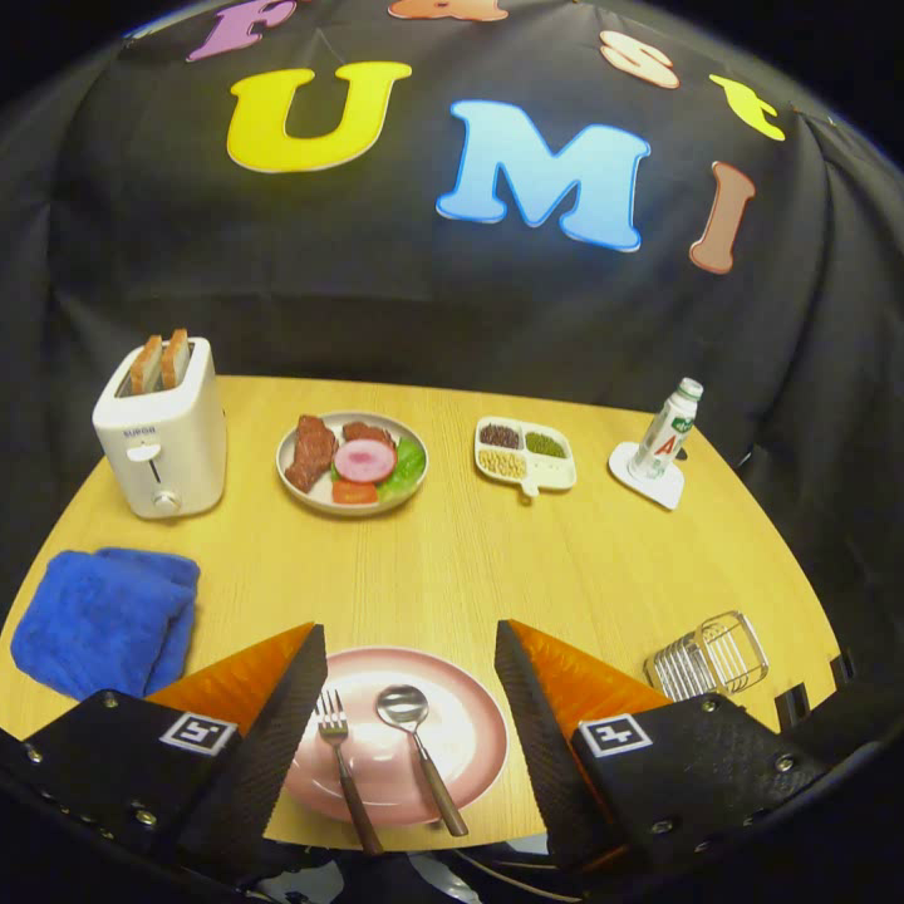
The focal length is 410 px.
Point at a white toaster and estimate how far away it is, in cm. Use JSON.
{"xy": [162, 436], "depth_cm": 35.1}
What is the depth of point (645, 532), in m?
0.55
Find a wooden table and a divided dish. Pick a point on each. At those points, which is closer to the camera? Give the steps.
Wooden table: at (462, 565), depth ≈ 46.6 cm
Divided dish: at (525, 455), depth ≈ 65.2 cm
Compare the depths: 46.6 < 65.2
Closer: wooden table
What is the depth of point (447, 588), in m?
0.43
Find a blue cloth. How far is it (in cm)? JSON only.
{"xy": [107, 620], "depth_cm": 24.2}
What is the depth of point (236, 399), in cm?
67.1
